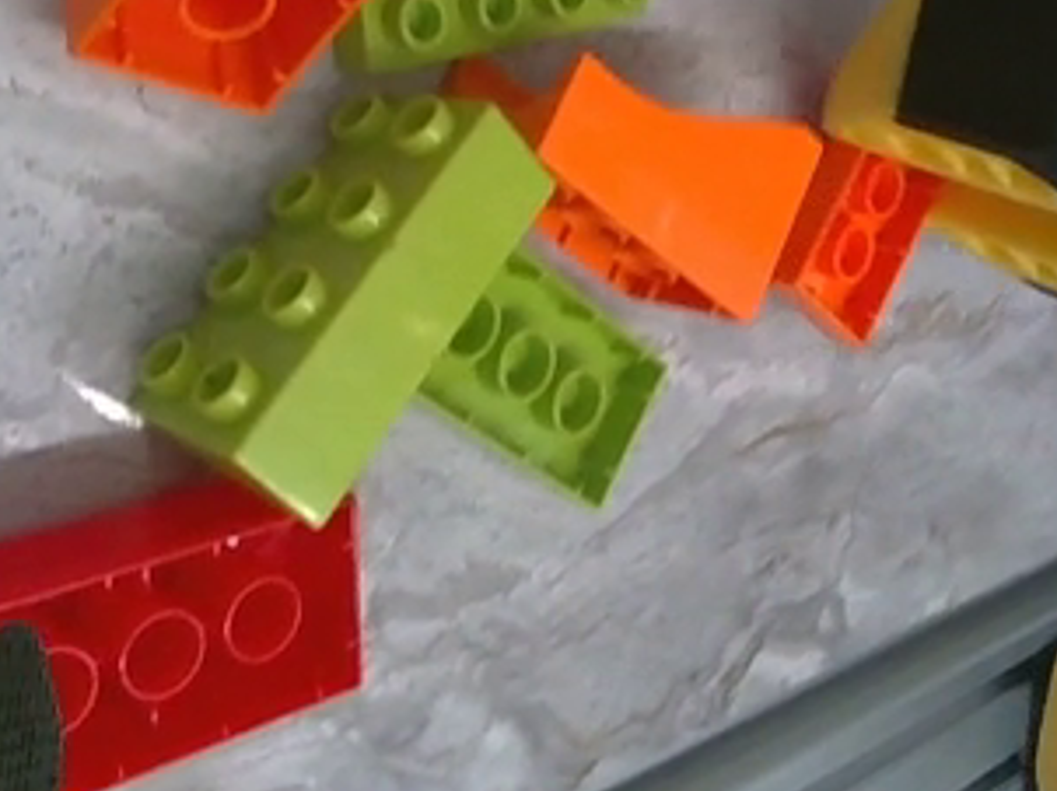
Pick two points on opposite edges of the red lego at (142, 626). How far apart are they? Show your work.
True size ≈ 3.6 cm
Opposite edges: (107, 508), (182, 756)
Apparent size = √((182 - 107)² + (756 - 508)²) = 259 px
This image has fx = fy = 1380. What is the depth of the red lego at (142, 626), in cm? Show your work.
Depth = focal length × true size / apparent size = 1380 × 3.6 / 259 = 19.2 cm
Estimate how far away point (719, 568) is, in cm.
30.5
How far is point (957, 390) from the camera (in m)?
0.36
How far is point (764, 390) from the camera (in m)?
0.31
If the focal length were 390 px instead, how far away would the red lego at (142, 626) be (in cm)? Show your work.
Depth = focal length × true size / apparent size = 390 × 3.6 / 259 = 5.4 cm
